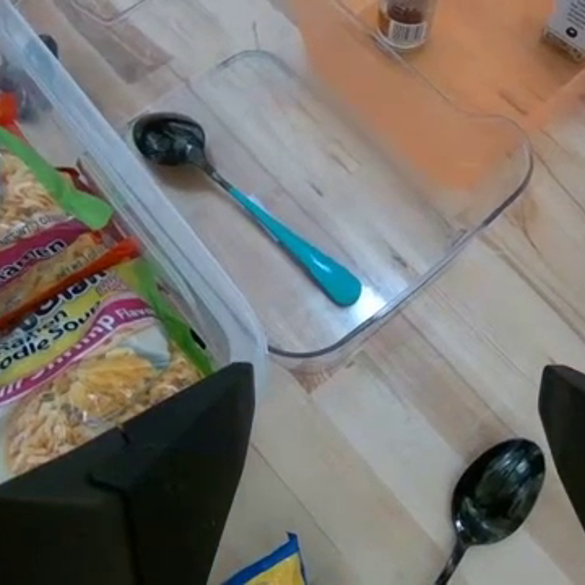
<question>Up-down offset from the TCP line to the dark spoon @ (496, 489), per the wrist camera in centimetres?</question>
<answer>down by 14.4 centimeters</answer>
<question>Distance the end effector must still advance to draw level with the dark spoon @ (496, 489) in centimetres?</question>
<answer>13.4 centimeters</answer>
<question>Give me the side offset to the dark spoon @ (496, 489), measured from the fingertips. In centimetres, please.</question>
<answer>right by 6.8 centimeters</answer>
